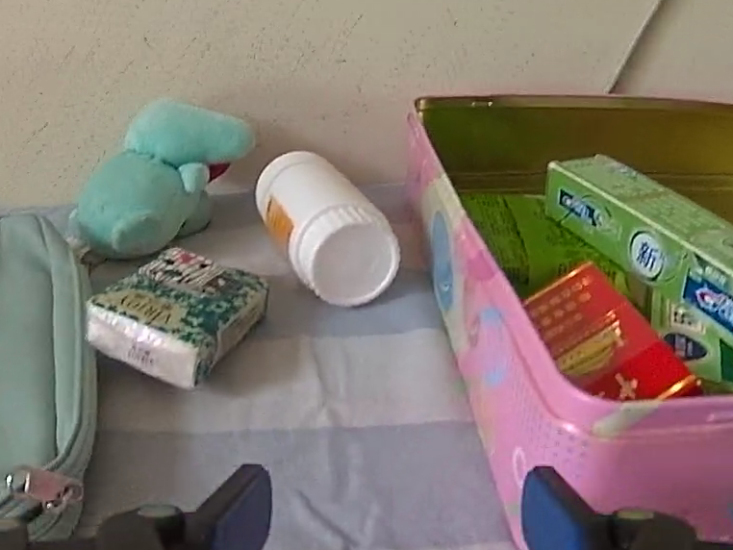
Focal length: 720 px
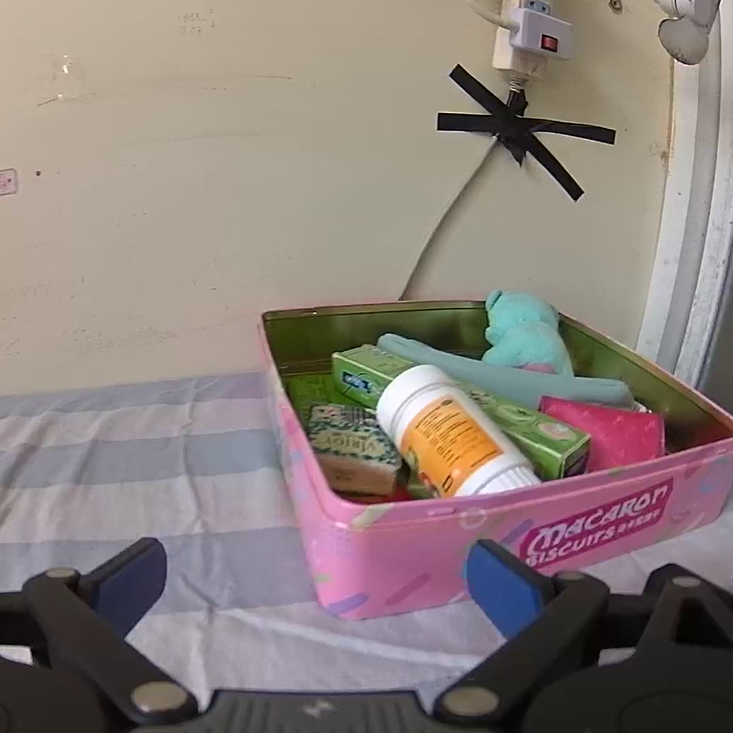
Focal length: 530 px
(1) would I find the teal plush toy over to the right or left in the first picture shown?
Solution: left
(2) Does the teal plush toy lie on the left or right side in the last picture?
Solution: right
